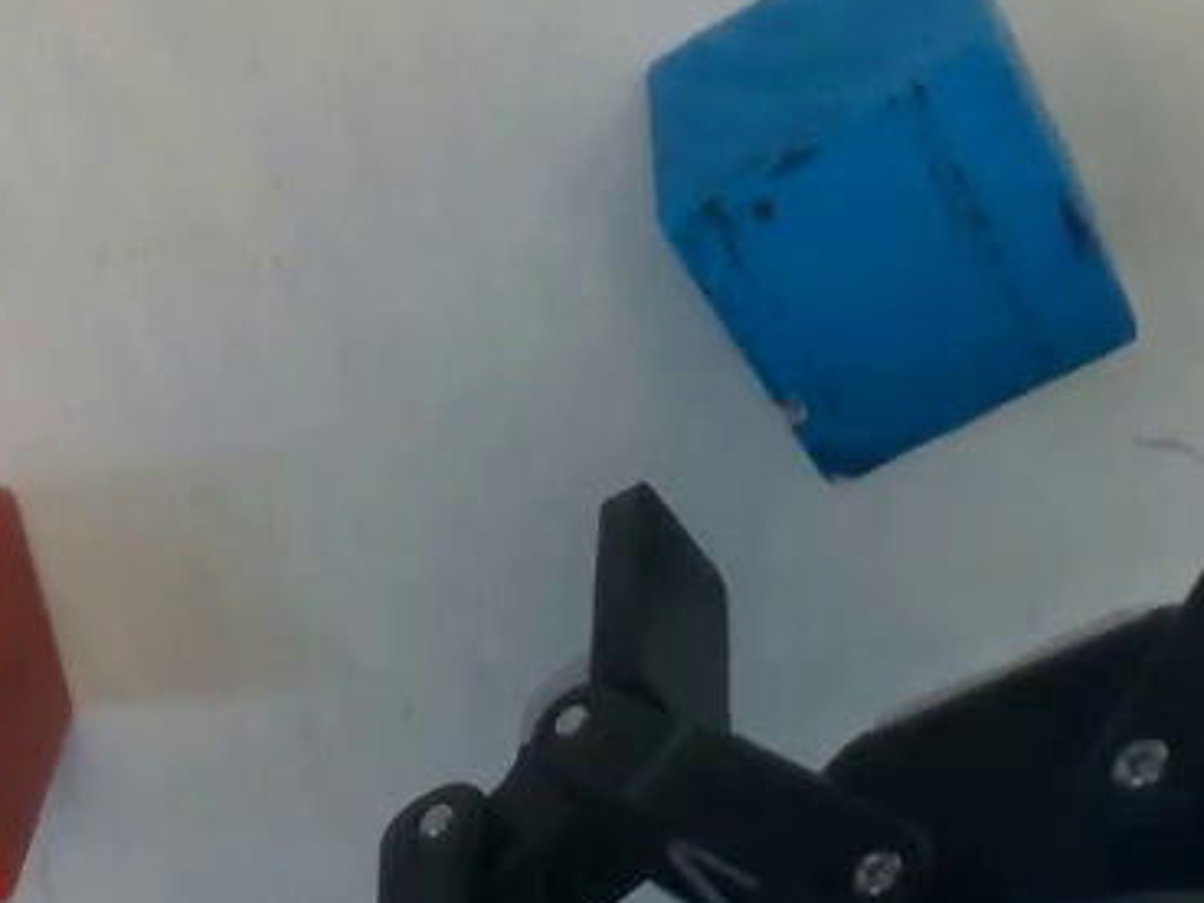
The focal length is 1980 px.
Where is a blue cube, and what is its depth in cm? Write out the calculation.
Location: (888, 184)
Edge pixels: (697, 286), (1046, 112)
Apparent size = √((1046 - 697)² + (286 - 112)²) = 390 px
Actual size ≈ 4.9 cm
Depth = focal length × actual size / apparent size = 1980 × 4.9 / 390 = 24.9 cm
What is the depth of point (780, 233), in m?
0.26
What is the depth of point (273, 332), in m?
0.32
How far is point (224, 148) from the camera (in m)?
0.30
